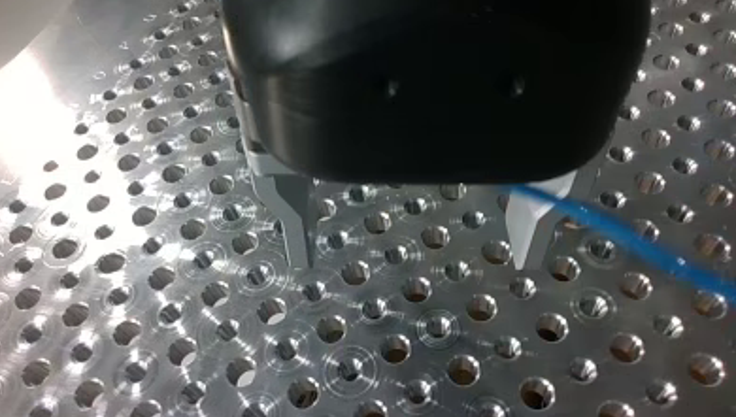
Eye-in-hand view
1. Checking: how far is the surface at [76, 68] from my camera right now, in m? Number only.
0.257
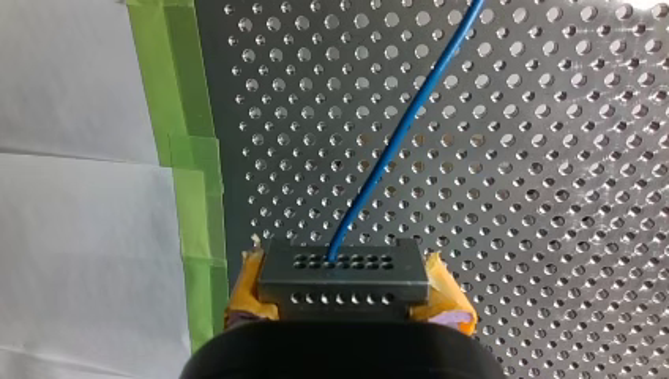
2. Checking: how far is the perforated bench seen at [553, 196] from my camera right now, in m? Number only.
0.339
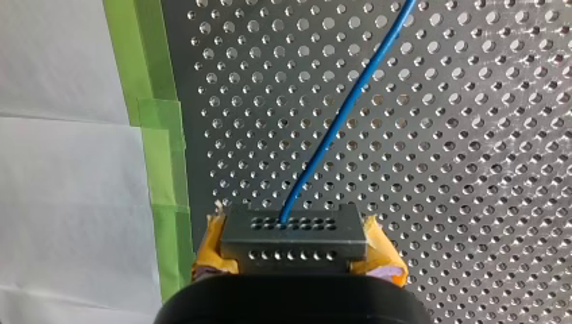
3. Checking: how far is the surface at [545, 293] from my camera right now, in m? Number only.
0.389
